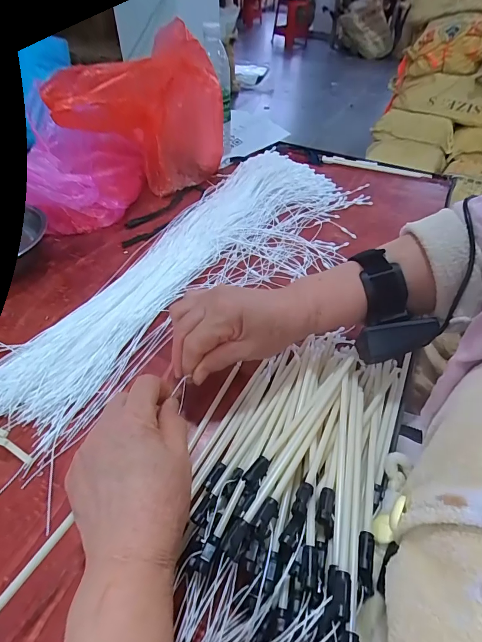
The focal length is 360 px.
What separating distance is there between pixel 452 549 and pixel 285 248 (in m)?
0.41

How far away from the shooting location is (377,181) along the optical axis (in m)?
0.67

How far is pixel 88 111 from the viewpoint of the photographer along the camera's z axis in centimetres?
48.1

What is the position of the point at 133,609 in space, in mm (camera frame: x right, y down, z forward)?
(-52, 140, 172)

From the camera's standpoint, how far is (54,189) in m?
0.47

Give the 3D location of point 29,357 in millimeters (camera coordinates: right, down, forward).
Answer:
(-220, 38, 370)

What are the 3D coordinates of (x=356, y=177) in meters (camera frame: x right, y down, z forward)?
(0.221, -0.274, 0.679)

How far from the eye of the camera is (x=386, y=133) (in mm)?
2003

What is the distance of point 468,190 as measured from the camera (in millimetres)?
1621

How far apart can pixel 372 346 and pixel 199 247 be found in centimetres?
29.1

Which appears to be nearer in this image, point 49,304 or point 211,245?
point 49,304

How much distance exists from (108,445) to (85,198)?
0.39 meters

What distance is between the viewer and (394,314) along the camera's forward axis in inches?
12.55

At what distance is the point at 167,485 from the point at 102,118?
0.50 meters

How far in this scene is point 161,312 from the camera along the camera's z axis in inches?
17.13

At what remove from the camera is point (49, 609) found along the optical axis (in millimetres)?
251

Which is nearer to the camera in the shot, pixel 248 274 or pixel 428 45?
pixel 248 274

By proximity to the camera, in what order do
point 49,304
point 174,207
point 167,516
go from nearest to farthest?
point 167,516, point 49,304, point 174,207

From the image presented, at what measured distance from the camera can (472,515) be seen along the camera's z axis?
159 millimetres

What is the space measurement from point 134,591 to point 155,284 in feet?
1.12

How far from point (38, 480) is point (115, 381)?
10.9 centimetres

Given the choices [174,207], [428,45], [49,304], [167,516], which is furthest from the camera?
[428,45]

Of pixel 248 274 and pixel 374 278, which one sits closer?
pixel 374 278
